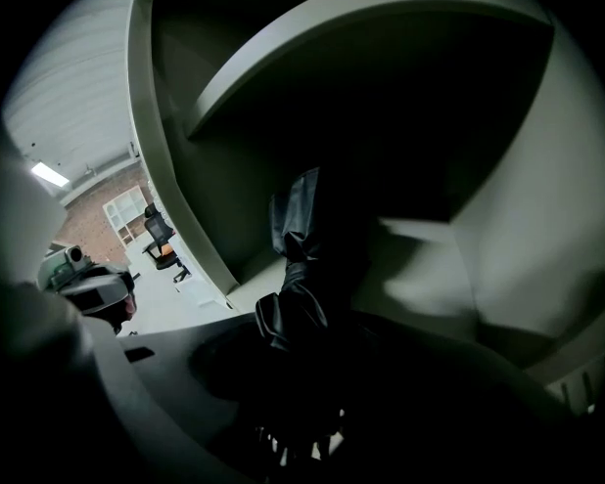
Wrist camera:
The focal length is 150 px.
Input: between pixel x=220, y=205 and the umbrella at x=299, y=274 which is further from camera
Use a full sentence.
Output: Checking pixel x=220, y=205 against the umbrella at x=299, y=274, the farther from the camera turns out to be pixel x=220, y=205.
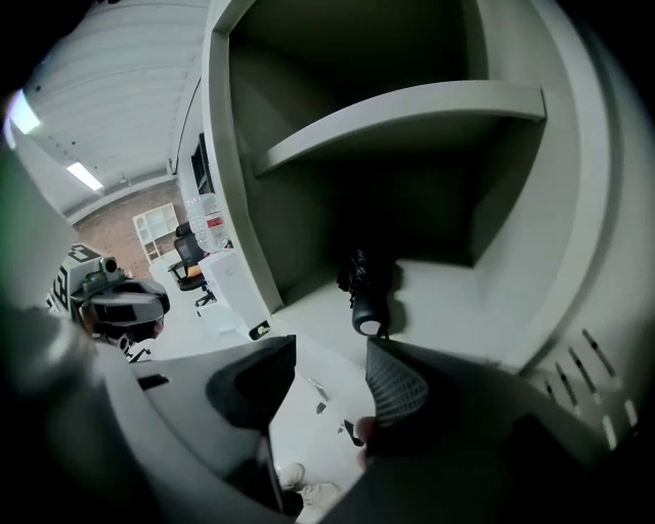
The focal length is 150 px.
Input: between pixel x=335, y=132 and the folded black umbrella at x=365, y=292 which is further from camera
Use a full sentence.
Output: Checking pixel x=335, y=132 against the folded black umbrella at x=365, y=292, the farther from the camera turns out to be the folded black umbrella at x=365, y=292.
